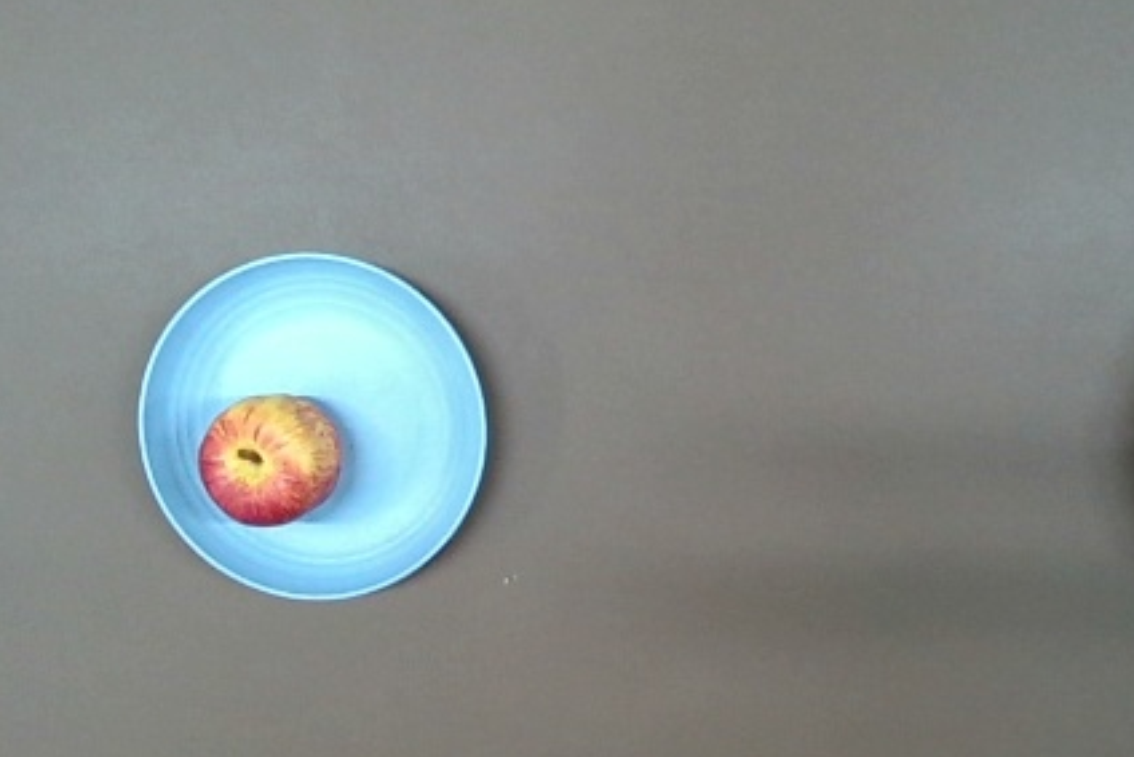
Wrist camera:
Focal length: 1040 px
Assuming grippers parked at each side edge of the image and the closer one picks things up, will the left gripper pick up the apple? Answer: yes
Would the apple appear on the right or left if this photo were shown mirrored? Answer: right
